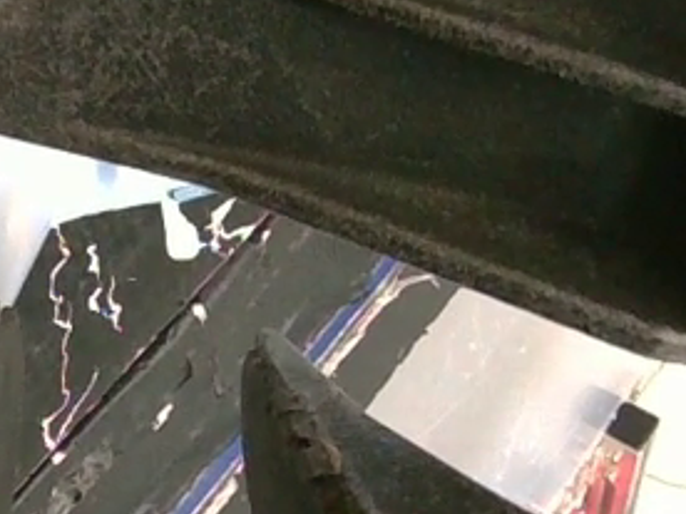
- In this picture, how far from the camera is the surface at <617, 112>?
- I'd estimate 0.107 m.
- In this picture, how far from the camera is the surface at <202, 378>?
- I'd estimate 0.276 m.
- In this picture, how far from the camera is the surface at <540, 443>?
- I'd estimate 0.639 m.
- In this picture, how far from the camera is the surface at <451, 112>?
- I'd estimate 0.108 m.
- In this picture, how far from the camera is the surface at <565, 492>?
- I'd estimate 0.785 m.
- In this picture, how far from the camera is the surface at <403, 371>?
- I'd estimate 0.391 m.
